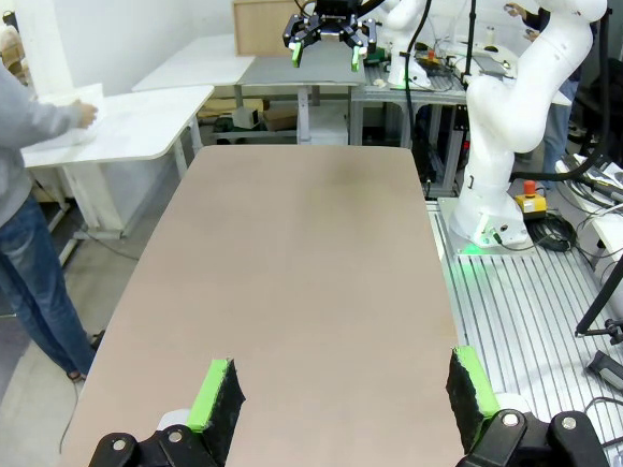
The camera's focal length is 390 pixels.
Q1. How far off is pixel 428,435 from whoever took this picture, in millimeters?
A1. about 472 millimeters

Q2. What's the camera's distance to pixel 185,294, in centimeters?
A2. about 67.8 centimeters

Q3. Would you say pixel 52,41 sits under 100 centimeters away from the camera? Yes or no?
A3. no

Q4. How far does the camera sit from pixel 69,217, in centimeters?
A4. about 238.8 centimeters

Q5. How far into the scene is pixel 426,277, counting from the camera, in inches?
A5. about 27.5 inches

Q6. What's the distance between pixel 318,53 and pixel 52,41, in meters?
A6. about 1.532 meters

